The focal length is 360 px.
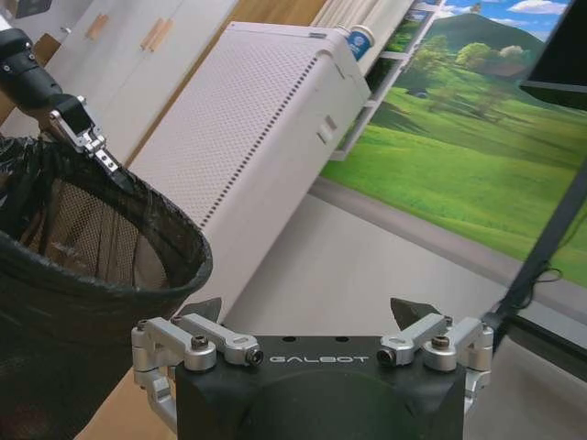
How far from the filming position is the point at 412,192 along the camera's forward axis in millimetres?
1230

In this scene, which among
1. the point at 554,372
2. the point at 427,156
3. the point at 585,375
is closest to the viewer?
the point at 585,375

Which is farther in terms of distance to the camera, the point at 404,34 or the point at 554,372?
the point at 404,34

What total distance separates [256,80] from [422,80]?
68.9cm

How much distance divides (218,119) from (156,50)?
68.3cm

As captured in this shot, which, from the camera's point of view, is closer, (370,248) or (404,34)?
(370,248)

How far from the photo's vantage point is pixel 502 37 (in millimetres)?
1283

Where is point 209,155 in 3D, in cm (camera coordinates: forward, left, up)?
(108.4, 23.7, 20.3)

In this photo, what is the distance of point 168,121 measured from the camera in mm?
1290

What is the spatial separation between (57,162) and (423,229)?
3.394 ft

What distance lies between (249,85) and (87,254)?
33.01 inches

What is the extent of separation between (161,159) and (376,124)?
2.695ft

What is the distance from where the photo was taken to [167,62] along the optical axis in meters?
1.446

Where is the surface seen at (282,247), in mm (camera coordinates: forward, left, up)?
(1418, 21, -100)

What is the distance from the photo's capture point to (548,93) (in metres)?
0.898

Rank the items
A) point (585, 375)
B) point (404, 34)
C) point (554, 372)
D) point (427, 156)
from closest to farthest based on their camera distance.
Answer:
point (585, 375), point (554, 372), point (427, 156), point (404, 34)

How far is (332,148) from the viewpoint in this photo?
1193 millimetres

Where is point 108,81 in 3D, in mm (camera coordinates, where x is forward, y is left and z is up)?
(1677, 844, 666)

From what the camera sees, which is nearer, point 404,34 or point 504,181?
point 504,181

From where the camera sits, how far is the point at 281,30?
114.2 centimetres

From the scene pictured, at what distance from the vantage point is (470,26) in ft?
4.498

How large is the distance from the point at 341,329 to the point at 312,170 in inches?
20.86

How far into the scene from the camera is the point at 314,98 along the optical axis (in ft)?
3.434
